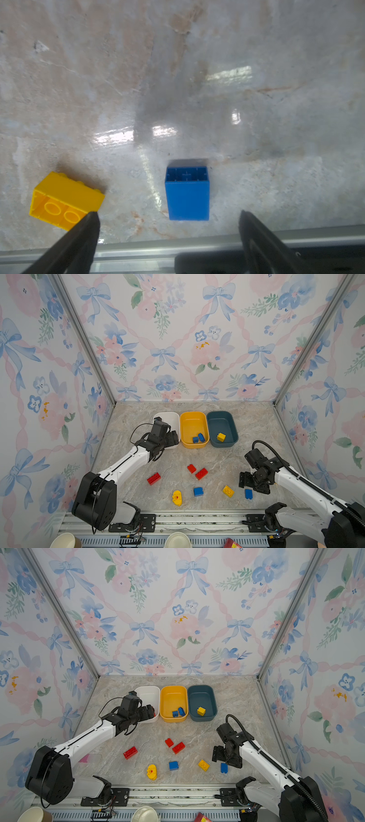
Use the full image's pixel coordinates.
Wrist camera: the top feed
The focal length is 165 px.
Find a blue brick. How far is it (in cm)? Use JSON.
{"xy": [186, 196], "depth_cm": 12.1}
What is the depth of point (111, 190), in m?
0.146
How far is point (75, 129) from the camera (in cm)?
12.3
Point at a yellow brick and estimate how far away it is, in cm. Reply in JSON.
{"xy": [66, 201], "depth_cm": 12.4}
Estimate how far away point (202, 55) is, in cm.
9.4
